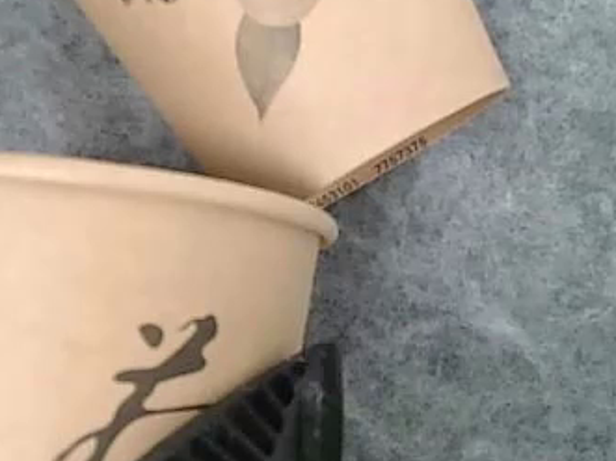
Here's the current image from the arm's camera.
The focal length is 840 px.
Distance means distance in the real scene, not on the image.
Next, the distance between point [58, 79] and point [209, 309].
I get 0.084 metres.

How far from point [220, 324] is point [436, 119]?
Looks like 0.044 metres.

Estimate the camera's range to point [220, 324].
Estimated at 0.110 metres.

